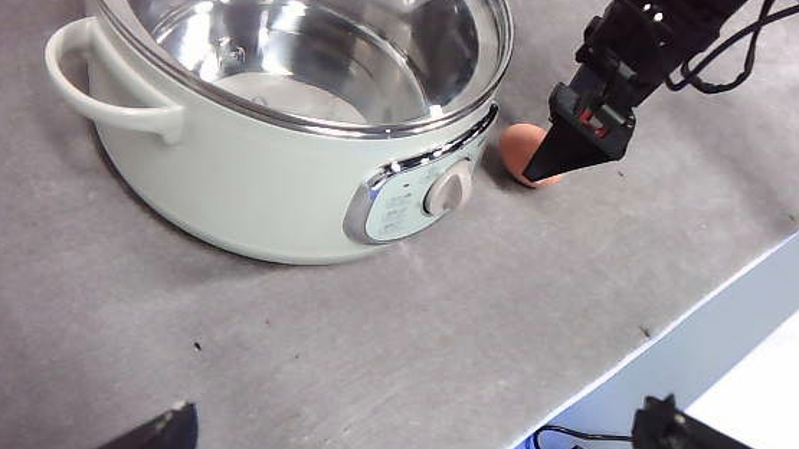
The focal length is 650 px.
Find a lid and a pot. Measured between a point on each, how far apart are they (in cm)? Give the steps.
Lid: pixel (387, 51), depth ≈ 48.4 cm
Pot: pixel (330, 55), depth ≈ 48.8 cm
Gap in the image plane ≈ 4.3 cm
Depth gap = 48.8 - 48.4 = 0.4 cm
Straight-line distance = √(gap in the image plane² + depth gap²) = √(4.3² + 0.4²) = 4.3 cm
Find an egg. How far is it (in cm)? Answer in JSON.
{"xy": [521, 138], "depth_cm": 52.7}
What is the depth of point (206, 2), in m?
0.425
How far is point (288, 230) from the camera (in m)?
0.375
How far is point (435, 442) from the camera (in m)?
0.399
